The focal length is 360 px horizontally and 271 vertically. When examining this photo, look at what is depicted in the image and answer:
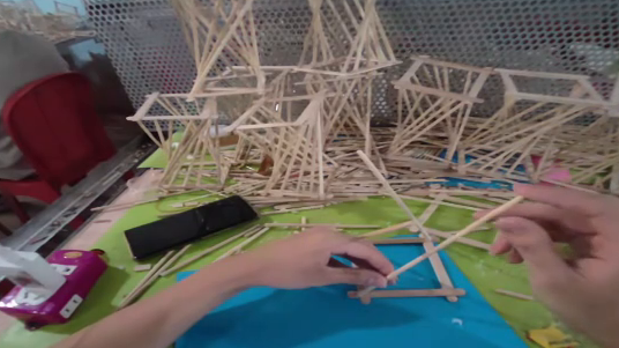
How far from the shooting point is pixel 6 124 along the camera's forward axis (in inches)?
41.82

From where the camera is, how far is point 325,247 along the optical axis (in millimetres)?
312

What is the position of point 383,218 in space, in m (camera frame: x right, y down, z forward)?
(0.094, 0.077, 0.469)

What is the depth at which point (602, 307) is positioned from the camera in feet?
0.72

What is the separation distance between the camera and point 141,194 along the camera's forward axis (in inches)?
20.72

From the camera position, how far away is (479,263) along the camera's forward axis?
388 millimetres

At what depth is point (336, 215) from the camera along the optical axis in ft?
1.55

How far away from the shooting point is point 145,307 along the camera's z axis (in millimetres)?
264

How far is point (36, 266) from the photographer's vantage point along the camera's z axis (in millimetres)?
303

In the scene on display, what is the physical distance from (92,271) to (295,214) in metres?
0.25

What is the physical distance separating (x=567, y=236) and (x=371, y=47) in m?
0.38

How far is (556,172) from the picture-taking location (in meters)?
0.55

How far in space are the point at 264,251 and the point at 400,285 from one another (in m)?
0.15

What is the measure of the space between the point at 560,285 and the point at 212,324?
0.28 meters

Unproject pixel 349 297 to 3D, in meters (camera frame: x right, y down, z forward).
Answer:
(0.040, 0.164, 0.343)

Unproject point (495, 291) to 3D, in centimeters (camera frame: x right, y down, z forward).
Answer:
(18.5, 15.6, 35.4)
